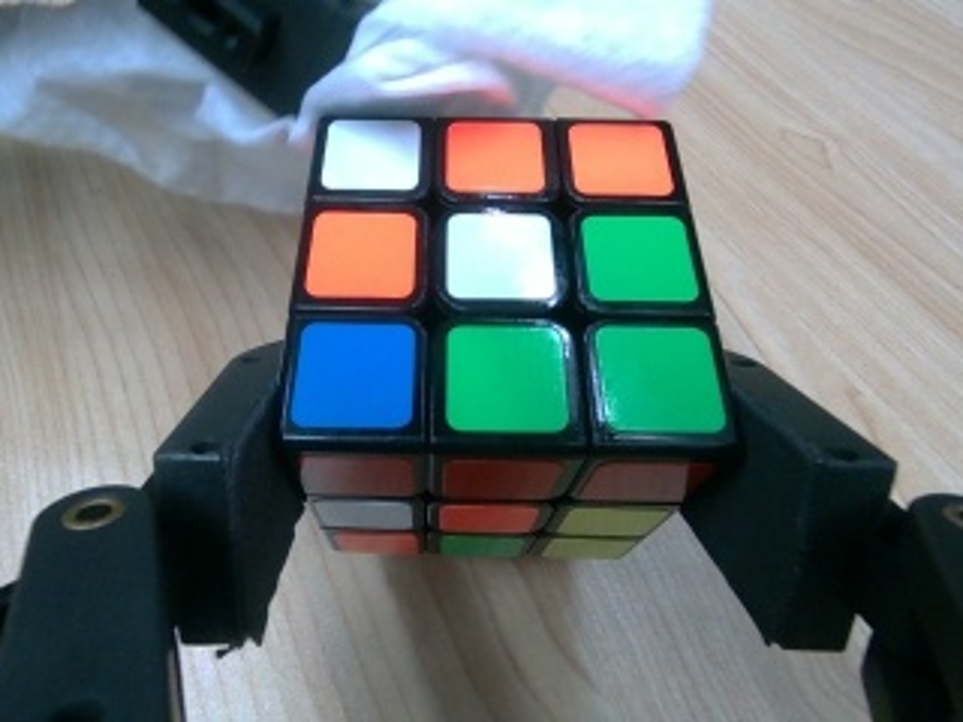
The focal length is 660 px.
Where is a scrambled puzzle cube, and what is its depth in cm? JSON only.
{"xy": [510, 428], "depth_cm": 6.8}
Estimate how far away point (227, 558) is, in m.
0.07
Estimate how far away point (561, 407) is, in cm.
6.9
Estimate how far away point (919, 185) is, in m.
0.21
